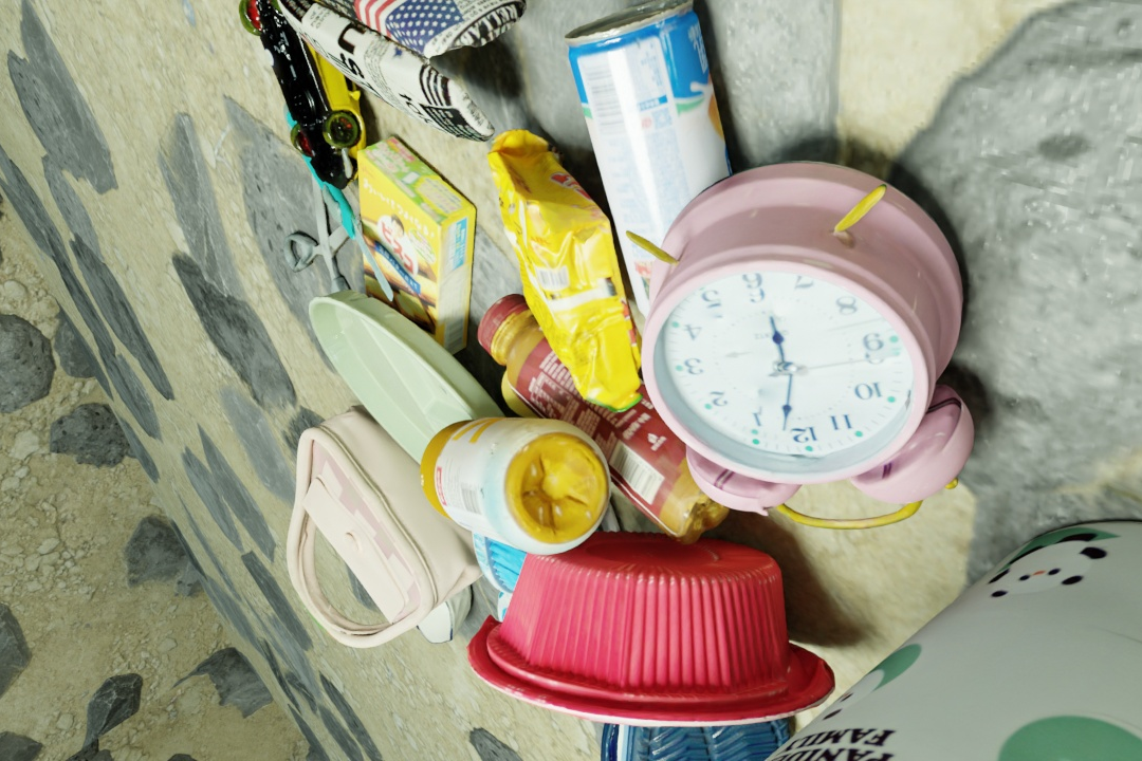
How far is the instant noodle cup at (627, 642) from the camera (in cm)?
52.0
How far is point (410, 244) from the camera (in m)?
0.645
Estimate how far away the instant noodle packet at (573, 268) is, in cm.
47.5
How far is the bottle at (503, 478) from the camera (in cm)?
55.4
